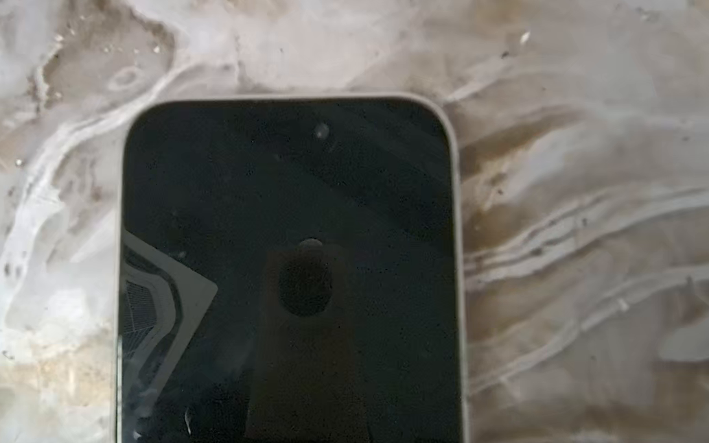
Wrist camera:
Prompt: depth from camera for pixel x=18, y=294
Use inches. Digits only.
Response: 4.2

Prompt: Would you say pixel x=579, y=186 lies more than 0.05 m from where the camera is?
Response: Yes

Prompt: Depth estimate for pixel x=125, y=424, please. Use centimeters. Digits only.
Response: 8.8

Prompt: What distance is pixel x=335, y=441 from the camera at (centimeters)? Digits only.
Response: 9.1

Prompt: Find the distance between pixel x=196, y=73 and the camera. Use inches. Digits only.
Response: 4.5

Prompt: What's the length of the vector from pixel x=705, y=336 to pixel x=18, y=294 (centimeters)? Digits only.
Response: 16.2

